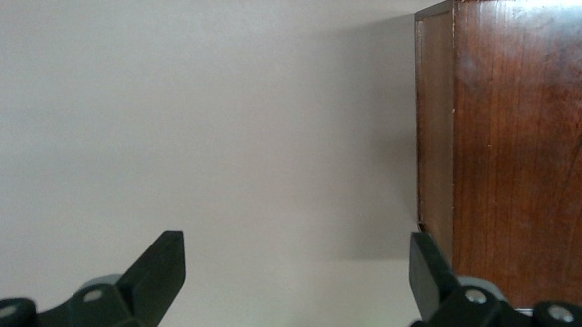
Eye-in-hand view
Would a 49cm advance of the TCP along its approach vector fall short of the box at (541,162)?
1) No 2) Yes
1)
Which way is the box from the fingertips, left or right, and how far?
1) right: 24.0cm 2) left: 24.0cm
1)
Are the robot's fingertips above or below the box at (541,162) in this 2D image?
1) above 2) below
2)
